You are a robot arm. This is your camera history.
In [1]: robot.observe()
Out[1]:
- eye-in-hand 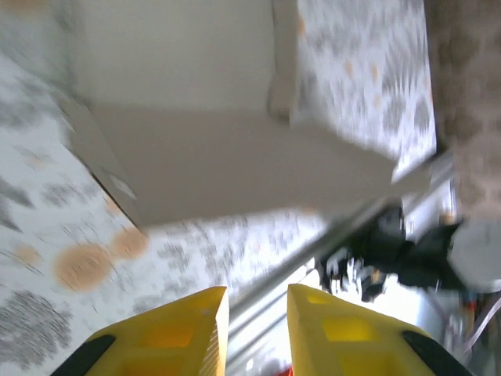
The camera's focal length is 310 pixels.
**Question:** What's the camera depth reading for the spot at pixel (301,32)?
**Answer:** 357 mm.

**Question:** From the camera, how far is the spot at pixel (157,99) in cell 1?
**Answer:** I'd estimate 270 mm.

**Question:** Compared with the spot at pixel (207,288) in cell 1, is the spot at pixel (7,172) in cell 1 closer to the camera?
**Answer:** yes

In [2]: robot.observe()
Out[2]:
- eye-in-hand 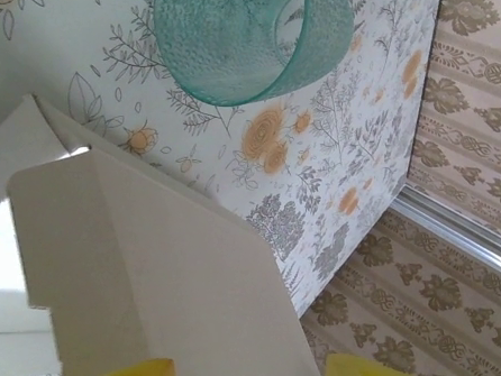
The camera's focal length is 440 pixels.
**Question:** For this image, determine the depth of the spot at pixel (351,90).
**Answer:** The depth is 424 mm.

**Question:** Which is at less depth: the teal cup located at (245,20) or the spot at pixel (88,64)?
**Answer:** The closer one is the spot at pixel (88,64).

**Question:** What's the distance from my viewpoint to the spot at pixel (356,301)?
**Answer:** Estimated at 787 mm.

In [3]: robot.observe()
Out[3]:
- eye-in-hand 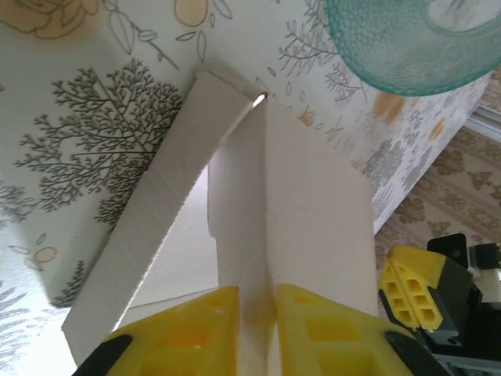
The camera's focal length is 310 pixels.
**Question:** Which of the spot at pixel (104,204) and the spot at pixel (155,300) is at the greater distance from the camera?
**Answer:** The spot at pixel (155,300) is deeper.

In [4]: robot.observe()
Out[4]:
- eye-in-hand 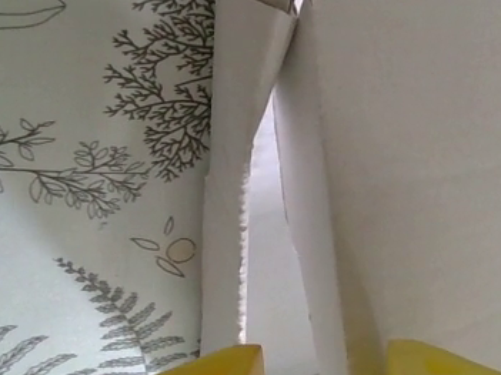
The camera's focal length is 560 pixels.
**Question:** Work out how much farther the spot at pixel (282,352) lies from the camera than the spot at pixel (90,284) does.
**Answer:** The spot at pixel (282,352) sits 31 mm further back.

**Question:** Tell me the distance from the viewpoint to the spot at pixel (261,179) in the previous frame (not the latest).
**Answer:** About 108 mm from the camera.

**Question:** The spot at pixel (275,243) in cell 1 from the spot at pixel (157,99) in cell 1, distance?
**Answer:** It's about 210 mm.

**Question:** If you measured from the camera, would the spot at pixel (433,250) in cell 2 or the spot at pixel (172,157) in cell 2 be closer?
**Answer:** The spot at pixel (172,157) in cell 2.

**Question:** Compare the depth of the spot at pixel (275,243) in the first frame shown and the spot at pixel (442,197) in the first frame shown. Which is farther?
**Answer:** The spot at pixel (442,197) in the first frame shown, it's more distant.

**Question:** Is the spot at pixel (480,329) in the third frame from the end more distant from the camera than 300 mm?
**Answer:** yes

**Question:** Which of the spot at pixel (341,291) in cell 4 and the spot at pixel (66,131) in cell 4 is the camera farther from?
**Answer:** The spot at pixel (66,131) in cell 4 is more distant.

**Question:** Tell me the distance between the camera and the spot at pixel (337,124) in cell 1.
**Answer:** I'd estimate 411 mm.

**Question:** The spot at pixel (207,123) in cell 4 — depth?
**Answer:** Roughly 127 mm.

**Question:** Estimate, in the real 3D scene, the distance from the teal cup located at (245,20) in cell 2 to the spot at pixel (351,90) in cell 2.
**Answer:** About 192 mm, straight-line.

